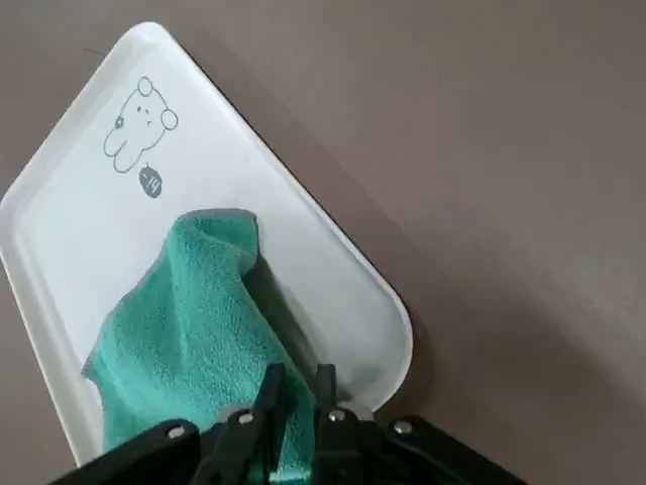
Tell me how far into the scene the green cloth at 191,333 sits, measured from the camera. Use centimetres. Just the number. 18.1
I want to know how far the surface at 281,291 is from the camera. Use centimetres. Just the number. 20.8
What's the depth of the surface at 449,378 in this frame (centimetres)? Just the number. 17.0
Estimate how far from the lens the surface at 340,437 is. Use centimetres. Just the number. 9.8
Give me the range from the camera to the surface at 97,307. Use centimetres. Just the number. 26.9
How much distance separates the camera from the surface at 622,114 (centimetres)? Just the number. 15.8
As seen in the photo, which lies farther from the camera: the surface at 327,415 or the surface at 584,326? surface at 584,326
